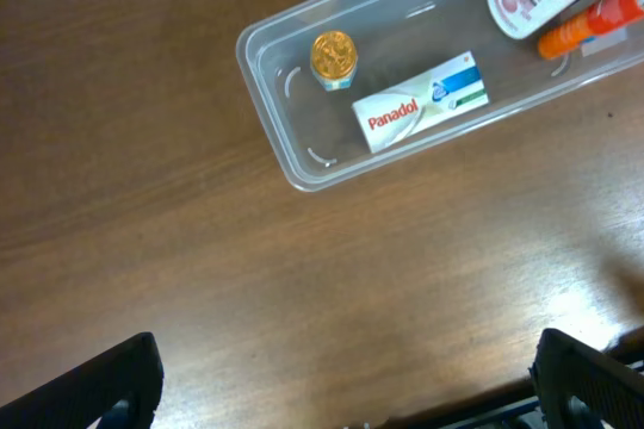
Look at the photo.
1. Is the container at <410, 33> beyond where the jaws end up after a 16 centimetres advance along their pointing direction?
Yes
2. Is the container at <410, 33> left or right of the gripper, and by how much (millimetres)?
59 millimetres right
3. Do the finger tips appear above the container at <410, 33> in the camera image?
No
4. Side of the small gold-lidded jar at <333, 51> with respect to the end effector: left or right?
Left
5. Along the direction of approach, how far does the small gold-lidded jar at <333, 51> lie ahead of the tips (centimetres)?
29.3 centimetres
